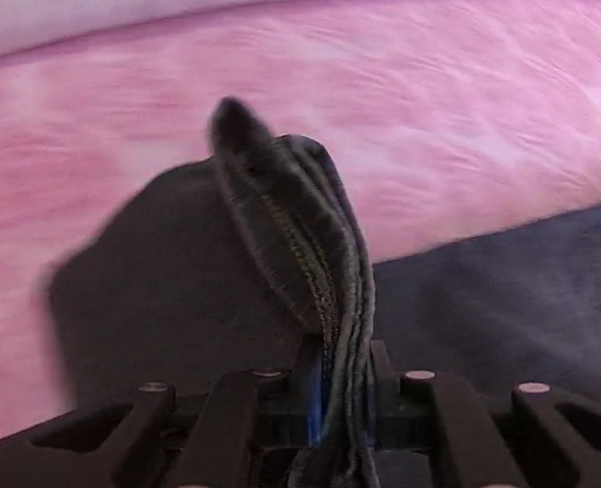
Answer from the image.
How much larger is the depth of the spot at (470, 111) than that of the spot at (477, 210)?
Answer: Roughly 3.0 inches.
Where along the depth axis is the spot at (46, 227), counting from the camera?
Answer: Roughly 15.0 inches.
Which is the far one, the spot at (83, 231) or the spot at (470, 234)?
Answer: The spot at (470, 234).
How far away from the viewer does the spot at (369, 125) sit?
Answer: Roughly 20.3 inches.
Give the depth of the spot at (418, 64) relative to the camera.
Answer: Roughly 23.2 inches.
